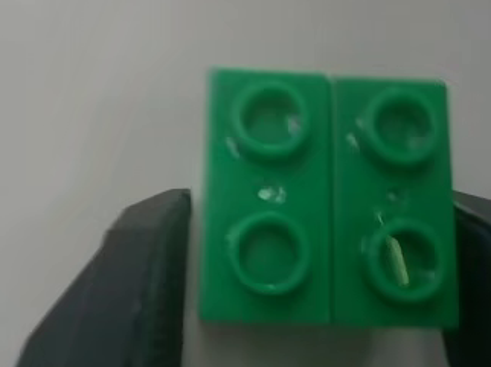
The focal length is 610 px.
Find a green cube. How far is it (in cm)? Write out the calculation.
Position in the image: (267, 162)
Endpoints: (265, 322), (269, 74)
Size in pixels = √((269 - 265)² + (322 - 74)²) = 248 px
Actual size ≈ 3.3 cm
Distance from the camera = focal length · actual size / size in pixels = 610 · 3.3 / 248 = 8.1 cm
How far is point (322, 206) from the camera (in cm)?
8.0
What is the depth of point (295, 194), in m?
0.080
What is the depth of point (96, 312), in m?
0.066
